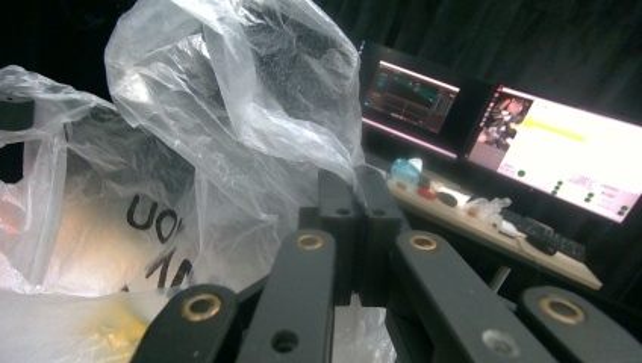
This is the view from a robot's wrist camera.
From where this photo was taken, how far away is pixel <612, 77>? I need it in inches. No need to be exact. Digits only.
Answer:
60
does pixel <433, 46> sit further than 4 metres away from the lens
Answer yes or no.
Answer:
no
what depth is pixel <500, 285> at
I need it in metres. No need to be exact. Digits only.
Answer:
1.46
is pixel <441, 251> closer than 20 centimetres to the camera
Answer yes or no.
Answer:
yes
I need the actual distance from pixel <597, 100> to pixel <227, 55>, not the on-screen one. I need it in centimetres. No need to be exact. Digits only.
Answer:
199
